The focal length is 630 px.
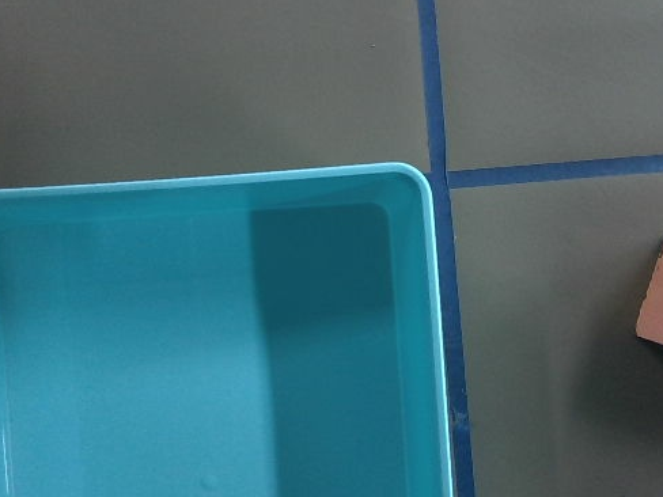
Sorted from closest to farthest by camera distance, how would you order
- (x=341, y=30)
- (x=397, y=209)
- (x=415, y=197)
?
(x=415, y=197) < (x=397, y=209) < (x=341, y=30)

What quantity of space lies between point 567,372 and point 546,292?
4.7 centimetres

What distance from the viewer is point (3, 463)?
0.361 m

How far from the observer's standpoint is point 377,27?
13.91 inches

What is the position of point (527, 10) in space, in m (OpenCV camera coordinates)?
(0.111, -0.135, 0.351)

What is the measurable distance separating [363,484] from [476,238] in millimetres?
152

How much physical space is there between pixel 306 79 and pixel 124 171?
115mm

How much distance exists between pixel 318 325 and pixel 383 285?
0.043m

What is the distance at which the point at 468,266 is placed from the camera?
1.168 feet

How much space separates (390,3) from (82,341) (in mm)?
257

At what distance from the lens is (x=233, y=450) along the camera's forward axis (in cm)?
35.9

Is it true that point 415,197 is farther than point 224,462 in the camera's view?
No

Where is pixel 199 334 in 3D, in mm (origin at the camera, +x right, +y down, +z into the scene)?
(-74, 48, 358)

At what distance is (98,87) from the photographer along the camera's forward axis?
35.8cm

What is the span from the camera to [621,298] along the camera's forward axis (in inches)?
13.94

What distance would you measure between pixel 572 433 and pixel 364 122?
0.696ft

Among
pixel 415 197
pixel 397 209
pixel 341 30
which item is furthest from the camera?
pixel 341 30

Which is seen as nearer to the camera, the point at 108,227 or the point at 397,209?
the point at 397,209

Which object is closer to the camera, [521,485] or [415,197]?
[415,197]

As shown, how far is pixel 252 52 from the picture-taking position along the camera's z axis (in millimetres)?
355

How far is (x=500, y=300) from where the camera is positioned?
0.356 m

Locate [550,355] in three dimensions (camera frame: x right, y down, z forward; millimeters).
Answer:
(124, 60, 356)

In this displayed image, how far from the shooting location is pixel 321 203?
0.348m
